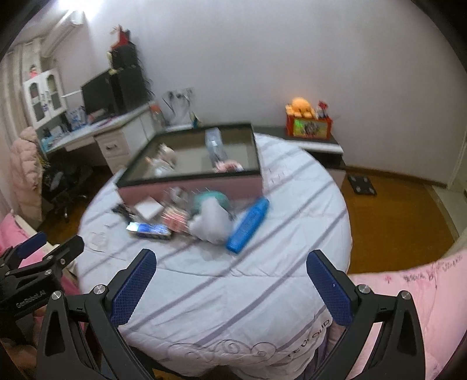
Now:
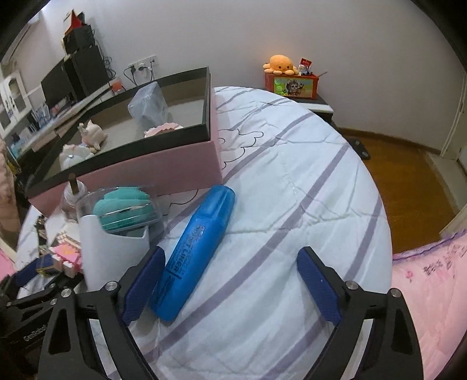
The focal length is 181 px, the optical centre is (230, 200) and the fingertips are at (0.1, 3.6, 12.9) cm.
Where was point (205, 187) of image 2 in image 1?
[254, 198]
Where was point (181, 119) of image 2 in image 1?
[232, 156]
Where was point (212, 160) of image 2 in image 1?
[260, 184]
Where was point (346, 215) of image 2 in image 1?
[322, 215]
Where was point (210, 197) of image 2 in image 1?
[260, 202]
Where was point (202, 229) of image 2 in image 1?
[256, 214]
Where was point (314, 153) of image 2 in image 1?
[310, 186]
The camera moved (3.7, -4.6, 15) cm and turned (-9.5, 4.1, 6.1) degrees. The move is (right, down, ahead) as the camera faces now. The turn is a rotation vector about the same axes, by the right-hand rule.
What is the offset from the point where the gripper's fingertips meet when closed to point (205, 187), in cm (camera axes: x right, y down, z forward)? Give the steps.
Same point in image 1: (254, 198)
Lens distortion: small
Without the rotation = (254, 198) rotated by (9.5, -4.1, -6.1) degrees = (239, 166)
Shift in x = 239 - 205 = 34 px
Pixels from centre = 239 - 230 = 9 px
Depth = (focal length × move right - pixels from centre × move ahead) / shift = (181 × 3.7 - 9 × 15) / 34 = (669.7 - 135) / 34 = 534.7 / 34 = 15.7 cm
Right of the camera = (x - centre x) × depth / focal length = (205 - 230) × 15.7 / 181 = -2.2 cm
Down from the camera = (y - centre y) × depth / focal length = (187 - 200) × 15.7 / 181 = -1.1 cm
From the fingertips = (right, down, depth) - fingertips = (-2.2, -1.1, 15.7) - (0.1, 3.6, 12.9) = (-2.3, -4.7, 2.8) cm
Would closing now pinch that exact spot? no
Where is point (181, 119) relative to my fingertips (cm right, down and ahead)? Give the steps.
Same point in image 1: (232, 156)
Lens distortion: too large to triangulate
Estimated depth ≈ 23.6 cm
Right of the camera ≈ -7.1 cm
Down from the camera ≈ -11.6 cm
From the fingertips = (right, down, depth) - fingertips = (-7.1, -11.6, 23.6) - (0.1, 3.6, 12.9) = (-7.2, -15.2, 10.7) cm
Would closing now pinch that exact spot? no
